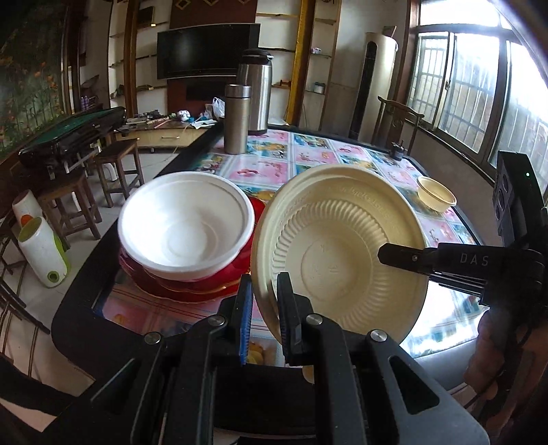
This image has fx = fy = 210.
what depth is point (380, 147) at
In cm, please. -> about 78.7 cm
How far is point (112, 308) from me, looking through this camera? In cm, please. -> about 19.3 cm
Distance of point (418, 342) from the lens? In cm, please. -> about 18.9 cm
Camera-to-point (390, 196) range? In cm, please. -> about 15.1 cm
